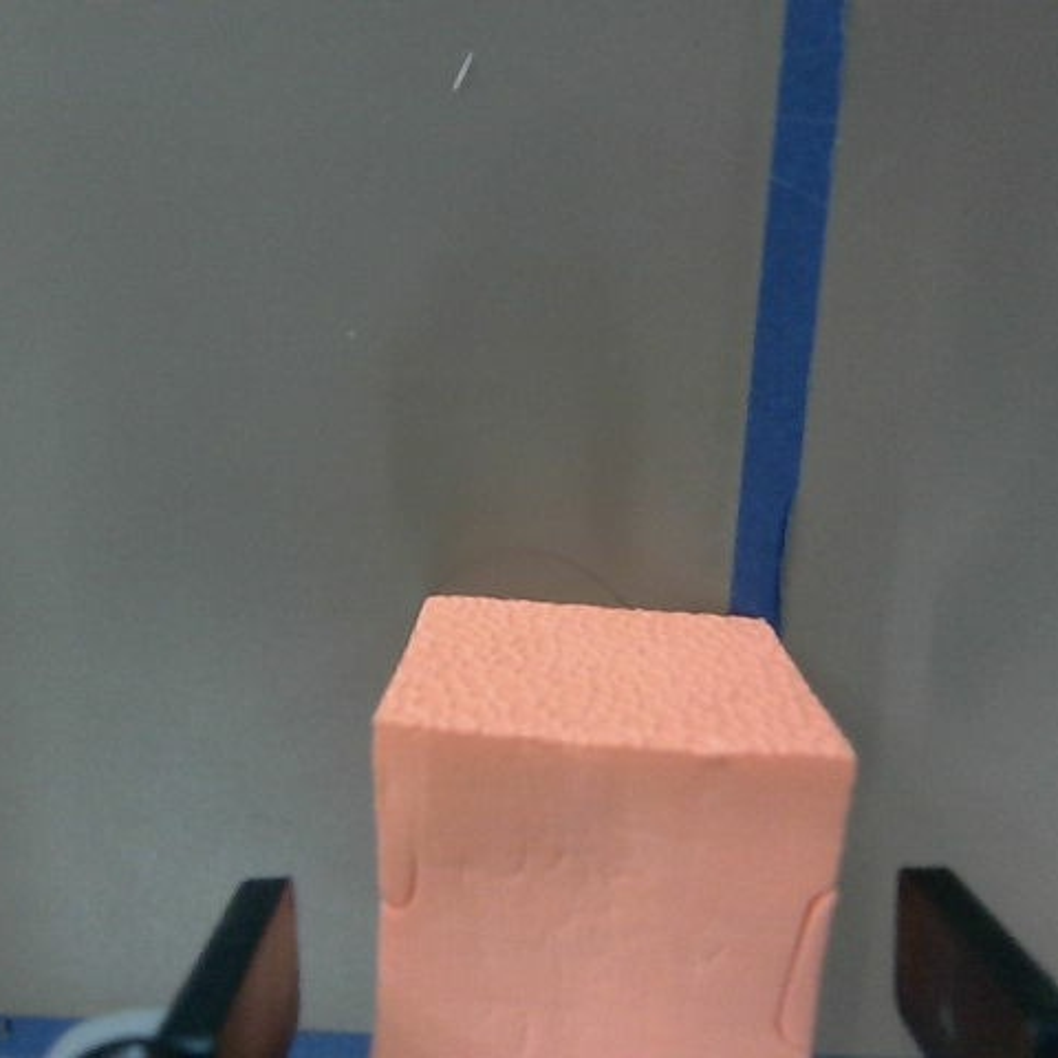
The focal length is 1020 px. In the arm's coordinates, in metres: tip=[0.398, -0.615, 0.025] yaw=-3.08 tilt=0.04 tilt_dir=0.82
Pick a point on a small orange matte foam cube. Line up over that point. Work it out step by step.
Small orange matte foam cube: pixel (613, 787)
Where the gripper would land: (590, 900)
Error right in the picture ≈ 0.002 m
Error up in the picture ≈ 0.032 m
Picture right, in the arm's axes = (cos(yaw), sin(yaw)) = (cos(-3.08), sin(-3.08)) = (-0.998, -0.062)
Picture up, in the arm's axes = (-sin(yaw), cos(yaw)) = (0.062, -0.998)
Move = error right · picture right + error up · picture up = 0.002 · (-0.998, -0.062) + 0.032 · (0.062, -0.998) = (0.000, -0.032) m
Target = tip + move = (0.398, -0.615) + (0.000, -0.032) = (0.398, -0.647) m
Length of the move = √(0.000² + (-0.032)²) = 0.032 m
Already lined up (within 0.02 m)? 0.032 ≥ 0.02, so no
